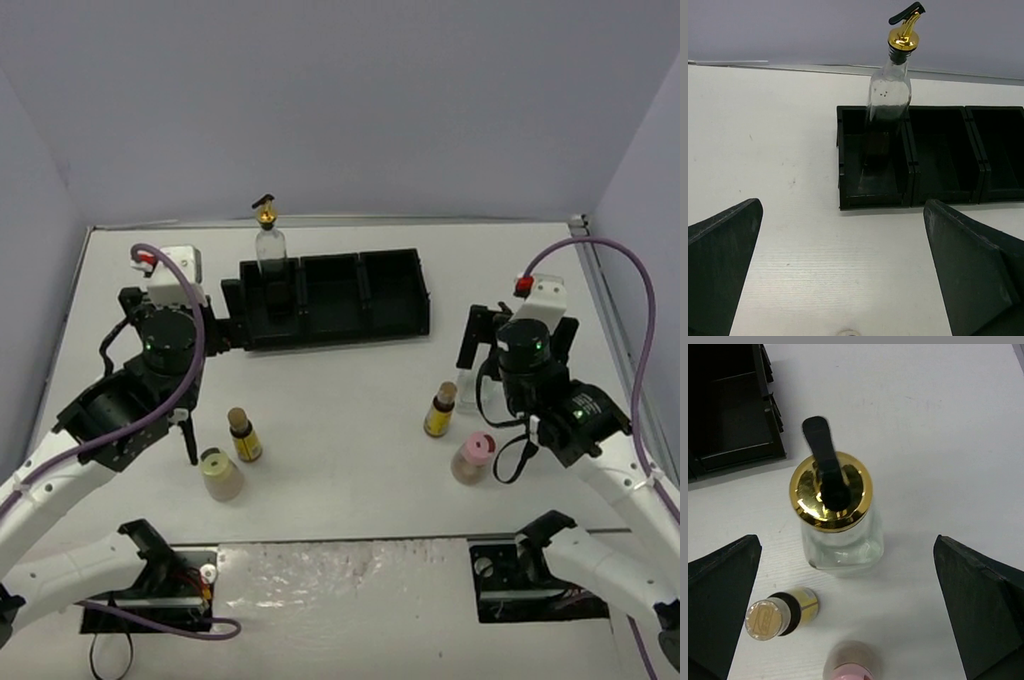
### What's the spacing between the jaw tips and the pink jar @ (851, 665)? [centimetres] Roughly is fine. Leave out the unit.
17

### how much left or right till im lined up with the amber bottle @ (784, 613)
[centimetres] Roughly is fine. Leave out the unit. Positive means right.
-5

